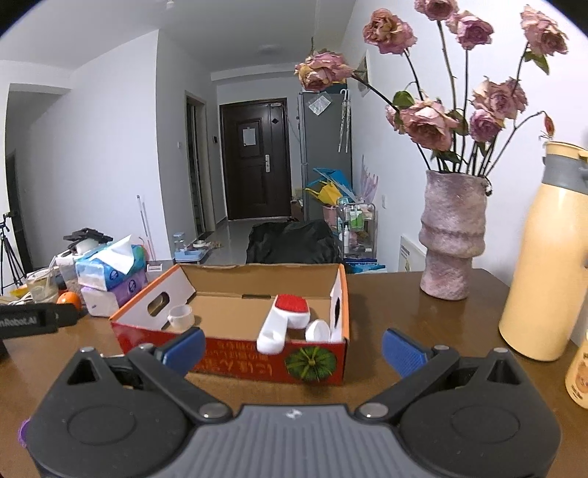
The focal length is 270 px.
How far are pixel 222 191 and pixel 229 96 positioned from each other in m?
1.752

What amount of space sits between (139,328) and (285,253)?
1302mm

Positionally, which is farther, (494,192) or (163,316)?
(494,192)

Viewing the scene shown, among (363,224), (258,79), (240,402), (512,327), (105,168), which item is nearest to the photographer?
(240,402)

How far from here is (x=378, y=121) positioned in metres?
1.700

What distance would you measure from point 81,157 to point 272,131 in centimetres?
312.1

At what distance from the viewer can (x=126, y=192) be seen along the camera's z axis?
8.128ft

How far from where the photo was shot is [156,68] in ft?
6.602

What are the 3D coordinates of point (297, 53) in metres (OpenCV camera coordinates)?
(0.037, -3.203, 3.234)

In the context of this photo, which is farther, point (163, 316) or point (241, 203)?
point (241, 203)

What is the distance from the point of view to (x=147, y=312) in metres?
0.404

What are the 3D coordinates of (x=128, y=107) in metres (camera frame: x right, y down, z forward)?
(-1.770, -1.678, 2.137)

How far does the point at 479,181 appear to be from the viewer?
1.233ft

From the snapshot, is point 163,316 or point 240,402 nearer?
point 240,402

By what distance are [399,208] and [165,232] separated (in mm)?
2300

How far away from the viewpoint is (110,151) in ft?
7.534

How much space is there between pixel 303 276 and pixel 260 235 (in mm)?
1108

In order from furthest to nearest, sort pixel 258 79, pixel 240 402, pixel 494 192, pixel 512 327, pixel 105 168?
pixel 258 79 > pixel 105 168 > pixel 494 192 > pixel 512 327 > pixel 240 402

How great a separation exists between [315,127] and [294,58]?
1.887 meters

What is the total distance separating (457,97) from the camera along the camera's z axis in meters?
0.689

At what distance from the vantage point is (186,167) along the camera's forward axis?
317.2 centimetres

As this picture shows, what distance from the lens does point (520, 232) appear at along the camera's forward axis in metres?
0.514

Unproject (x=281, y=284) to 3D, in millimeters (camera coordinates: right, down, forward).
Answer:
(-25, 37, 519)
